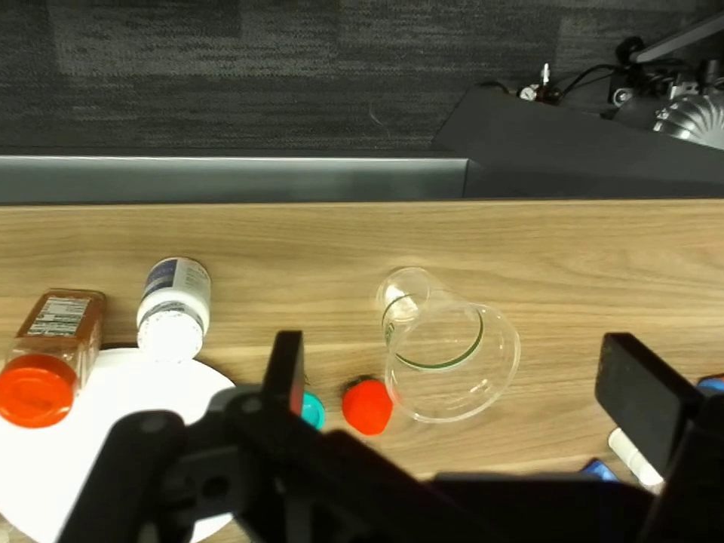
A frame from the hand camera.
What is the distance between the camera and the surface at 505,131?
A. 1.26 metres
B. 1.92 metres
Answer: A. 1.26 metres
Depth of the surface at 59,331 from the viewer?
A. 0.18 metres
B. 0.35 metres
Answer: B. 0.35 metres
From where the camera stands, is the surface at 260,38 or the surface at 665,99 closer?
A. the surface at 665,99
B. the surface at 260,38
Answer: A. the surface at 665,99
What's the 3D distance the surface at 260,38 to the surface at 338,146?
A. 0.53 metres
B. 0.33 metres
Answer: B. 0.33 metres
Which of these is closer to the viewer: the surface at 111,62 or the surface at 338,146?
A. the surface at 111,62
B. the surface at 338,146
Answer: A. the surface at 111,62
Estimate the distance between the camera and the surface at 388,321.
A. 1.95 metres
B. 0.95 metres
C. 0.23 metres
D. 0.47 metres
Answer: D. 0.47 metres
